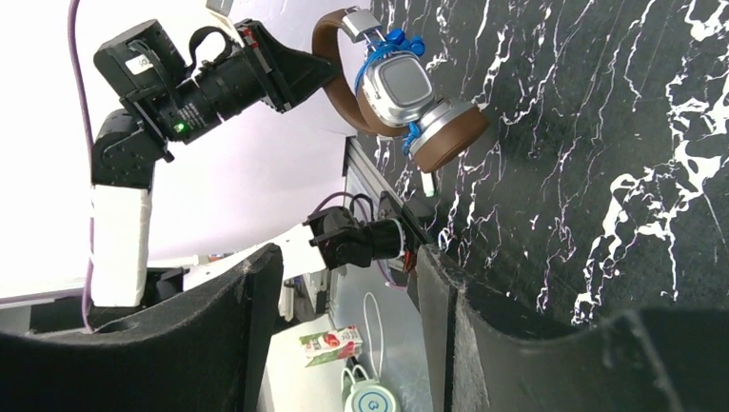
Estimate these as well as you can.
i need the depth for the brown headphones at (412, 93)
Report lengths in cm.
38.0 cm.
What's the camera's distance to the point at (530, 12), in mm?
370 mm.
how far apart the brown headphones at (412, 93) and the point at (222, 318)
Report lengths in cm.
33.0 cm.
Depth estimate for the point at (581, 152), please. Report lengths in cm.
33.1 cm.
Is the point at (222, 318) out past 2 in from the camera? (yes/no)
Yes.
